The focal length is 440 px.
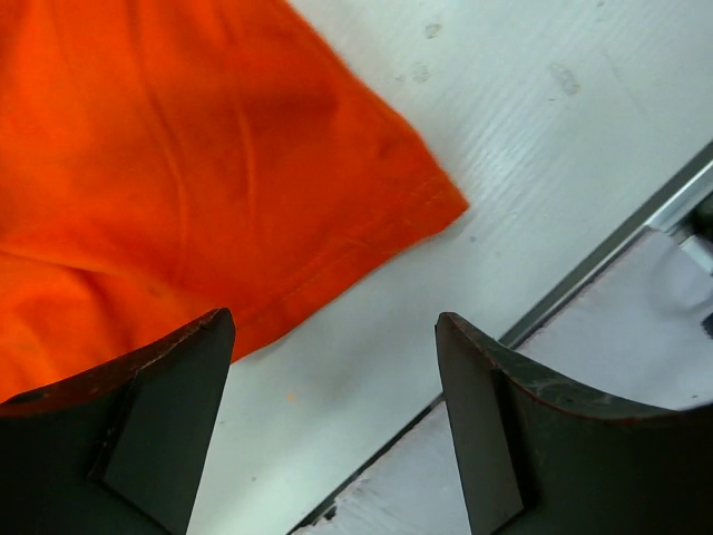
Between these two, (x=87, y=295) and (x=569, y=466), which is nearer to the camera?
(x=569, y=466)

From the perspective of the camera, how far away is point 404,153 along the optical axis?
163 mm

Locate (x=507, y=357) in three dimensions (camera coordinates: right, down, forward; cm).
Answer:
(3.6, 1.9, 9.9)

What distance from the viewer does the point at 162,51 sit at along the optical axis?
6.00 inches

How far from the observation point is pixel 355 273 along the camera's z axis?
0.19m

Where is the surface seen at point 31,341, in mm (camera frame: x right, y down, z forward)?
(-148, 33, 202)

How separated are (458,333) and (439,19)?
116 millimetres

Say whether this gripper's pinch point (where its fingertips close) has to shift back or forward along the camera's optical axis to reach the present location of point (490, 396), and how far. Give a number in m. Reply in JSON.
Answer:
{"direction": "back", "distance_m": 0.057}

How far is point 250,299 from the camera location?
196 mm

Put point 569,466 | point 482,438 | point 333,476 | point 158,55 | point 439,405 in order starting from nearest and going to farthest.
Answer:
point 569,466, point 482,438, point 158,55, point 439,405, point 333,476

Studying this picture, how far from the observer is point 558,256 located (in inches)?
7.16

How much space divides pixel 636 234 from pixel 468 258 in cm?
6.7

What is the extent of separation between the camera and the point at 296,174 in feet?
0.57

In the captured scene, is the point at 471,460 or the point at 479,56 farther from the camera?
the point at 479,56

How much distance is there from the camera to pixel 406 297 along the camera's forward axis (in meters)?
0.20

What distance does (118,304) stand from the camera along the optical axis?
0.20m

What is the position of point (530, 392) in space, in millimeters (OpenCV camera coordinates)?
(33, 22, 78)

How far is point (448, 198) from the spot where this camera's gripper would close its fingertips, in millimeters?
65

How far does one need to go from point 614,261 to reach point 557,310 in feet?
0.10

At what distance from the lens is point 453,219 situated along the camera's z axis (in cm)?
16.9

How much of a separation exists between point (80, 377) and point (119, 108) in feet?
0.37

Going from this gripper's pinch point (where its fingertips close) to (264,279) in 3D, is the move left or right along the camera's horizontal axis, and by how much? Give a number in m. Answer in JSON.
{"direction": "left", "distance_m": 0.031}

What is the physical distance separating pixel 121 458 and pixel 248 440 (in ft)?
0.52

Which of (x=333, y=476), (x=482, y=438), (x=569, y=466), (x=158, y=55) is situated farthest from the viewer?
(x=333, y=476)

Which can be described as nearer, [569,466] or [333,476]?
[569,466]

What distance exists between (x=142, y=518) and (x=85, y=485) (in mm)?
25

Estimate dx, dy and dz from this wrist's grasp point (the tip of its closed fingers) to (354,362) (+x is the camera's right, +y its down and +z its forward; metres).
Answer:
(0.009, 0.026, 0.058)
